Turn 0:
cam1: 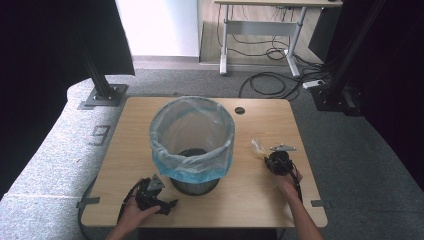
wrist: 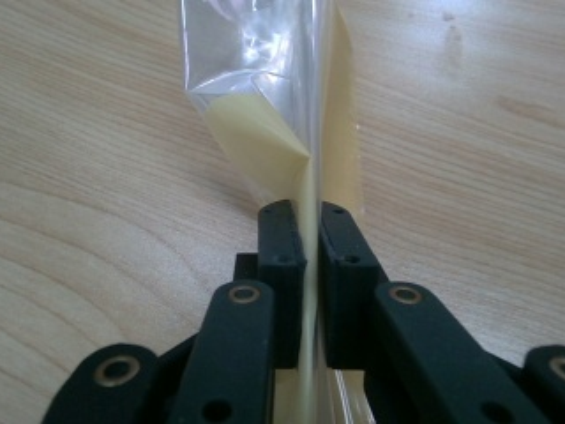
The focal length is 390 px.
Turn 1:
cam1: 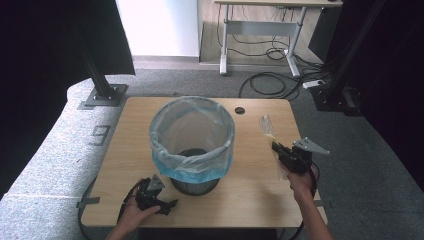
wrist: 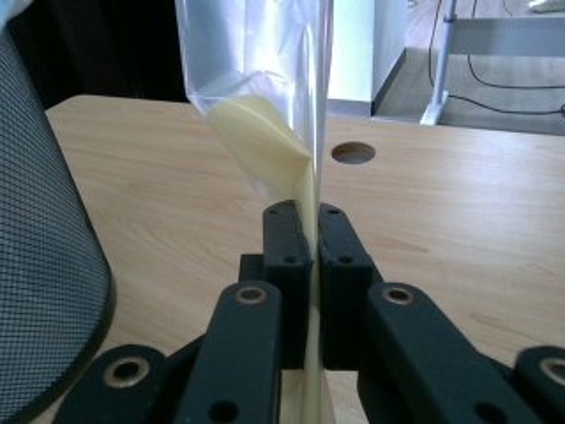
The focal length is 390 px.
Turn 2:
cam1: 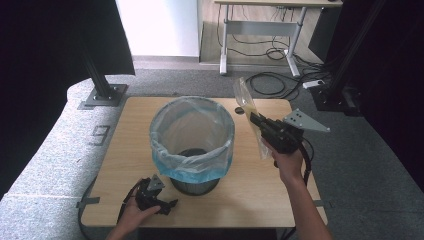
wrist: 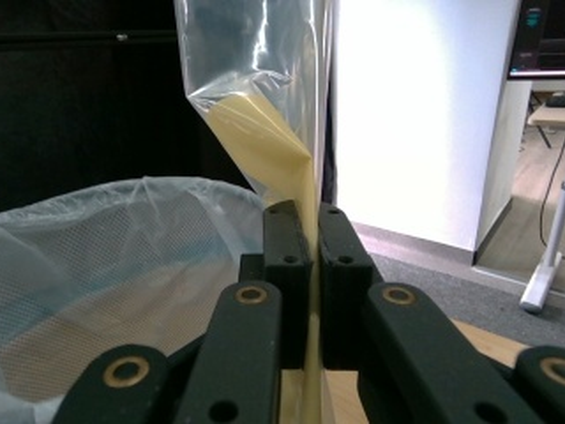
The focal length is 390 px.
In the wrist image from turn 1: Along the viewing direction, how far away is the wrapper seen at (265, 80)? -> around 129 mm
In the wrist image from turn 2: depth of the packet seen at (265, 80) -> around 128 mm
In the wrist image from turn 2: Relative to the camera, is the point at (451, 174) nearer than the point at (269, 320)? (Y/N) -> N
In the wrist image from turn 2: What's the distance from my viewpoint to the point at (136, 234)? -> around 330 mm
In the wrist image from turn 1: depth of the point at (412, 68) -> around 2204 mm
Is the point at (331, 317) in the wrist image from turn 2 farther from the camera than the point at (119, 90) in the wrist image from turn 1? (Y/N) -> N
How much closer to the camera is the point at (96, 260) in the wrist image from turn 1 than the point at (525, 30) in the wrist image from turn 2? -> 1135 mm
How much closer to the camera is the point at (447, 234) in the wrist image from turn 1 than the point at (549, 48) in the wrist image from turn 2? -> 1084 mm
